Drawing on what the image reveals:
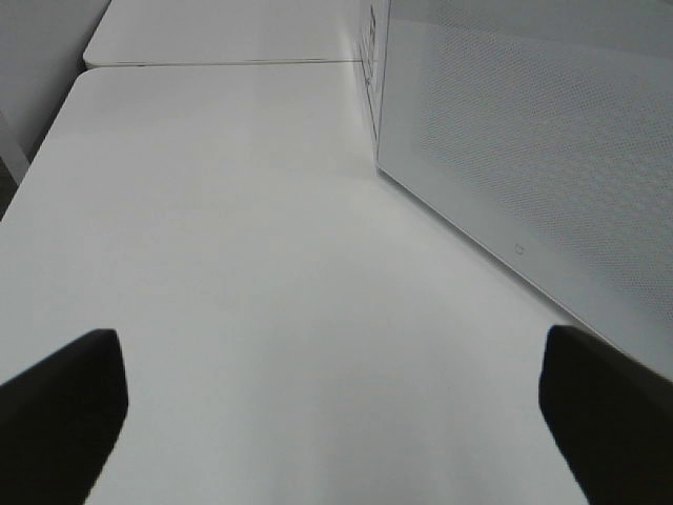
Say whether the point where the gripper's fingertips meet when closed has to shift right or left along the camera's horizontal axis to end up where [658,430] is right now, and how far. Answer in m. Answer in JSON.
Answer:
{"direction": "right", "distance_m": 0.052}

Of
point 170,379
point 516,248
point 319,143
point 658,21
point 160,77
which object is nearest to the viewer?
point 658,21

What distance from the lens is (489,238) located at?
0.447 metres

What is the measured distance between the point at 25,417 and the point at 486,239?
411mm

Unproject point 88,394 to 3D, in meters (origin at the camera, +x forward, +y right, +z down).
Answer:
(0.103, -0.048, 0.032)

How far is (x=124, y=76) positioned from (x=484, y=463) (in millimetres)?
615

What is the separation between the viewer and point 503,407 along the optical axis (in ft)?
1.201

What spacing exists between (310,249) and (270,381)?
13.1 cm

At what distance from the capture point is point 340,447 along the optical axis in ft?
1.138

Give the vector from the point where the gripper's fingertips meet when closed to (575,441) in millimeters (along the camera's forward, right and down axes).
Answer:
(-13, 50, 12)

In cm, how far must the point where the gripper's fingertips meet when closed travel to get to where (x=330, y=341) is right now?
28.8

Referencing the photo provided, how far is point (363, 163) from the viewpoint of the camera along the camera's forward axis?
55.2 cm

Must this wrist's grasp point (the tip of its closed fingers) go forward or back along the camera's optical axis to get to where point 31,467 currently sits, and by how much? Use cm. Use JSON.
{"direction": "back", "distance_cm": 3.5}

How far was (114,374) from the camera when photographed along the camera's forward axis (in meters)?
0.115

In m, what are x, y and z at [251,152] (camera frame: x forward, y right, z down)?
(0.569, -0.091, -0.085)

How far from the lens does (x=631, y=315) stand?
36.2 cm

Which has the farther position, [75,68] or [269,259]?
[75,68]

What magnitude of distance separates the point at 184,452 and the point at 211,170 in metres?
0.292

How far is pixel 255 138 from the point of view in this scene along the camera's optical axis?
1.923 feet

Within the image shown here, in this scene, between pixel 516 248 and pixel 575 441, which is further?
pixel 516 248

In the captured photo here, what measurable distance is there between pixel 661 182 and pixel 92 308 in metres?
0.419

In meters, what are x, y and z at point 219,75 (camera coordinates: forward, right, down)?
(0.679, -0.150, -0.201)

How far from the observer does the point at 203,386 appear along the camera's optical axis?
14.94 inches

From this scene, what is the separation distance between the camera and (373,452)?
0.344 meters

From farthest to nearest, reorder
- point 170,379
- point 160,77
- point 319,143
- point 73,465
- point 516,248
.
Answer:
point 160,77 > point 319,143 > point 516,248 > point 170,379 > point 73,465

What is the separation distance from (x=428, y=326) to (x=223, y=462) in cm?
17.9
